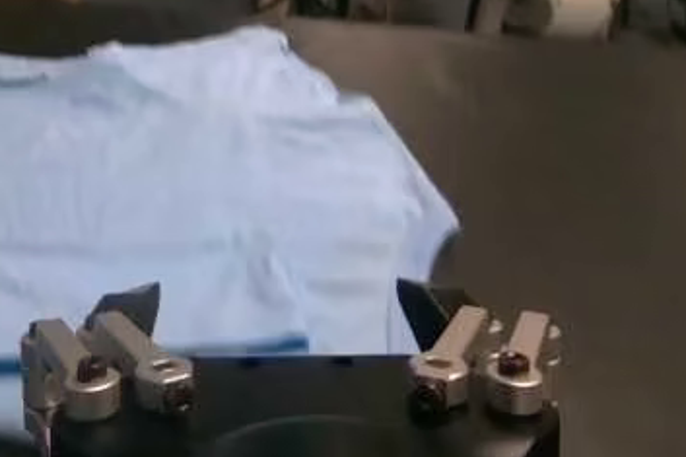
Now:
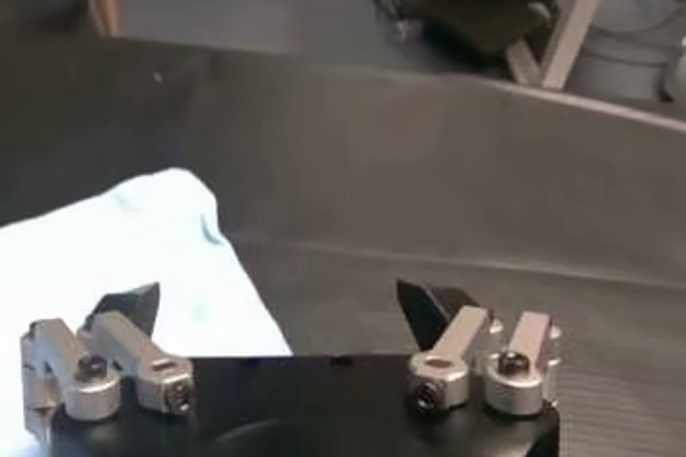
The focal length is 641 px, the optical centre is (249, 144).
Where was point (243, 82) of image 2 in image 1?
[188, 19]
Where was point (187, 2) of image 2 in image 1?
hidden
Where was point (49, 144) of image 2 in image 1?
[71, 44]
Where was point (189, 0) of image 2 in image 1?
hidden
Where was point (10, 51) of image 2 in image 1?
[40, 7]
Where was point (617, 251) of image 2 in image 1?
[399, 80]
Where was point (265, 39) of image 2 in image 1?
hidden
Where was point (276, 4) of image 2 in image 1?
hidden
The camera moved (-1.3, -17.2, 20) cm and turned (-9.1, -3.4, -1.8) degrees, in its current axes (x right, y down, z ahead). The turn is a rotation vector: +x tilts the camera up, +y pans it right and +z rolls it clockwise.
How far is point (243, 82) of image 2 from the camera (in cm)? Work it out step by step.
Match in image 1: (188, 19)
Lens distortion: small
Without the rotation = (188, 19) rotated by (9.1, 3.4, 1.8) degrees = (230, -92)
Parallax in y = -92 − 82 = -174 px
Pixels from centre = -92 − 144 = -236 px
Depth = (focal length × move down − pixels from centre × move ahead) / parallax = (641 × (-17.2) − (-236) × 20) / (-174) = (-11025.2 − (-4720)) / (-174) = -6305.2 / (-174) = 36.2 cm
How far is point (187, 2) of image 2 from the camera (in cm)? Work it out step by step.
Match in image 1: hidden, so can't triangulate
Depth ≈ 201.5 cm
